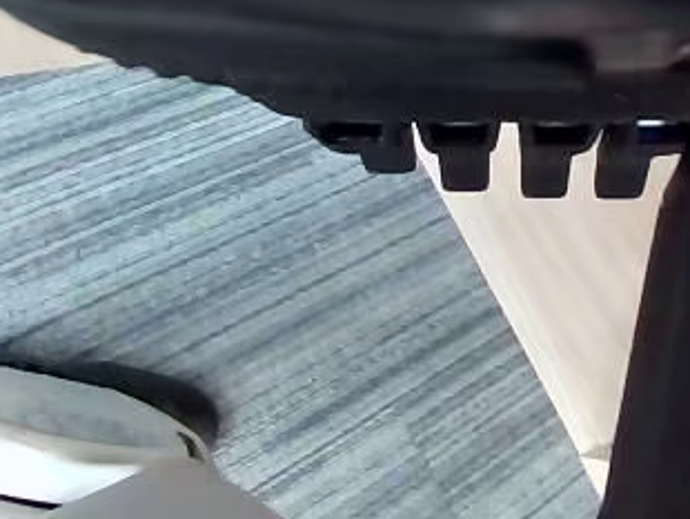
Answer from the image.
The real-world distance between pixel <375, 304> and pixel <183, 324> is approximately 14.3 cm.
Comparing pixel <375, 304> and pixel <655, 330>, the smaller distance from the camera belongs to pixel <655, 330>.
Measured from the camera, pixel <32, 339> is 55.2 cm away.
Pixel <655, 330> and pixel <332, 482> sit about 52.2 cm from each other.
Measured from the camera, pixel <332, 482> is 55.4 cm away.
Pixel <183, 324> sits 56.1 cm from the camera.
